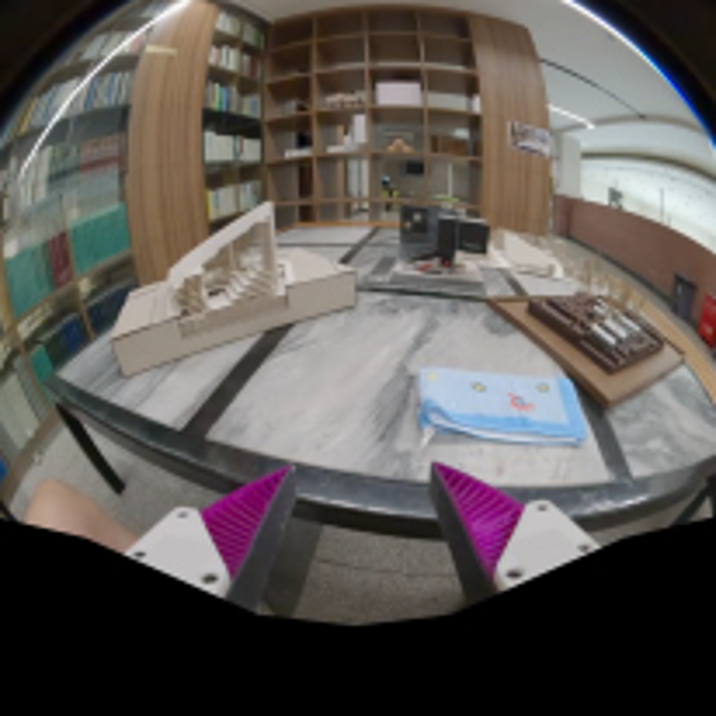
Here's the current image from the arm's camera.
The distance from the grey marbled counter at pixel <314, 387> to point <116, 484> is eighty centimetres.
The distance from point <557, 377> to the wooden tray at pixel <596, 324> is twenty-four centimetres.
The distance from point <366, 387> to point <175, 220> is one hundred ninety-seven centimetres.
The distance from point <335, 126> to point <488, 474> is three hundred eighty-four centimetres.
